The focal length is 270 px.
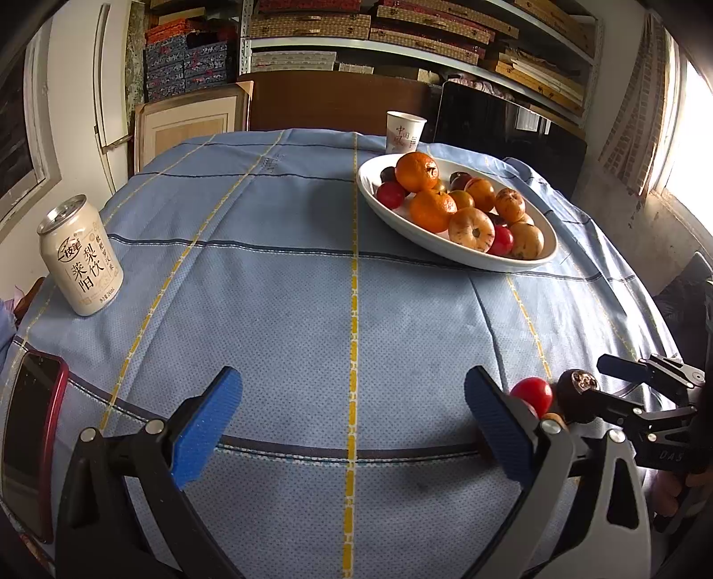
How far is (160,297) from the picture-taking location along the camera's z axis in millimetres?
182

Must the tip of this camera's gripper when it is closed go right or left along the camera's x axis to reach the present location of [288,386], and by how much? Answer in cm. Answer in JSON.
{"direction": "left", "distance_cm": 3.7}

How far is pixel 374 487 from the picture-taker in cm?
11.5

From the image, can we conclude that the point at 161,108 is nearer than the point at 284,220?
No

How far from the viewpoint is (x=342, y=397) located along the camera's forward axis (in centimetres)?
15.2

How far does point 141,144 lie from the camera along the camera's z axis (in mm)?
919

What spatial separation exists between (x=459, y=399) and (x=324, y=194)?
0.266m

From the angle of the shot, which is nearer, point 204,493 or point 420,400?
point 204,493

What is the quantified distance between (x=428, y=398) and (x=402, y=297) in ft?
0.275

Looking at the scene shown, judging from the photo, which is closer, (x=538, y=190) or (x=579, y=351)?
(x=579, y=351)

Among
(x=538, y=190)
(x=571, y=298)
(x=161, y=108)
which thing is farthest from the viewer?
(x=161, y=108)

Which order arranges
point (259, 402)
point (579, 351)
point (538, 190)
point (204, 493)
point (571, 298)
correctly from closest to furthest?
point (204, 493), point (259, 402), point (579, 351), point (571, 298), point (538, 190)

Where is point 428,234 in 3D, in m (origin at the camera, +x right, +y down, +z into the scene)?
(0.062, -0.049, 0.216)

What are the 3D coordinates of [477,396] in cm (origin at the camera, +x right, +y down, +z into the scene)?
(5.0, 4.1, 9.6)

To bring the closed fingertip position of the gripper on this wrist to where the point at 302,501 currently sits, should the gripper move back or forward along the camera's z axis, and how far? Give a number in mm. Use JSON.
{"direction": "back", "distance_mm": 24}

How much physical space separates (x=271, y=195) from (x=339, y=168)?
0.134m

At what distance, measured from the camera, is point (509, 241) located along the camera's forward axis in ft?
0.787

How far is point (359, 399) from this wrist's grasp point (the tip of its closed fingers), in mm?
35

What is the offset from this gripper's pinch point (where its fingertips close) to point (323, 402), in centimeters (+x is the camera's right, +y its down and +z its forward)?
(-1.6, 2.7, 1.8)

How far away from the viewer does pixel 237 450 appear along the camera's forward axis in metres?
0.120

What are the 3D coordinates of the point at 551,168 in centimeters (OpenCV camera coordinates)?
(111.7, -70.2, 111.6)

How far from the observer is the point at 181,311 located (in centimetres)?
17.7

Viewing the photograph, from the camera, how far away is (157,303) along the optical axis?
179 millimetres

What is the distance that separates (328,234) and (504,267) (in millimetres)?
166

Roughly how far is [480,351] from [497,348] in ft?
0.052

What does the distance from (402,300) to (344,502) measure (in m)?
0.148

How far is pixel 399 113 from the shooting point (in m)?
0.435
